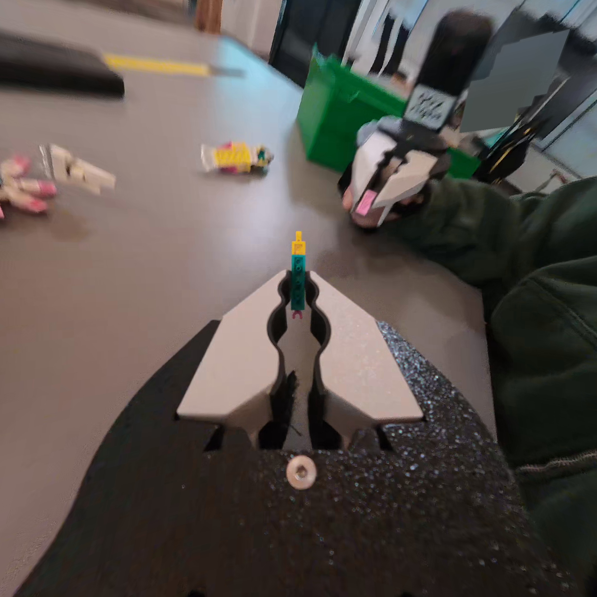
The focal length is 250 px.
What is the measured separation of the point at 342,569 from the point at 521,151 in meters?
3.750

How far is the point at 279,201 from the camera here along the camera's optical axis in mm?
294

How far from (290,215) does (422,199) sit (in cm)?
15.1

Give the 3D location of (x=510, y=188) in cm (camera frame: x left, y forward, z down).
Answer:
(-381.6, 451.8, -198.3)

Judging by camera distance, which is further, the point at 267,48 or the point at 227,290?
the point at 267,48

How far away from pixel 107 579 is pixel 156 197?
242mm

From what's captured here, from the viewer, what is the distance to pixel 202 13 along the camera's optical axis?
2.601 m

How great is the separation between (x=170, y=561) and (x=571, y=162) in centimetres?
696.3

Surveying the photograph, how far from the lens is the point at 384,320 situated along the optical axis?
24.5cm

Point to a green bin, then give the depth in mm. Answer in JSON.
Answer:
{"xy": [339, 122], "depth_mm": 353}

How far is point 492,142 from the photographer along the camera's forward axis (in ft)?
8.121

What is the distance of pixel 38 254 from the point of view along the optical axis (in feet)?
0.495

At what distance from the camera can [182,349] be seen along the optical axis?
8.3 cm

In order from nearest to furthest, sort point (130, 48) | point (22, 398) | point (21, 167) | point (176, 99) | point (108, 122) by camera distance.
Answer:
1. point (22, 398)
2. point (21, 167)
3. point (108, 122)
4. point (176, 99)
5. point (130, 48)

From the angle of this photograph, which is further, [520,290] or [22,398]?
[520,290]

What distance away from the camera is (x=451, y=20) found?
198 mm

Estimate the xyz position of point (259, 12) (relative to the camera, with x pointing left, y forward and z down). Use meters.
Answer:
(0.493, 3.163, -3.611)

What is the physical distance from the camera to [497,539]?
4.2 centimetres
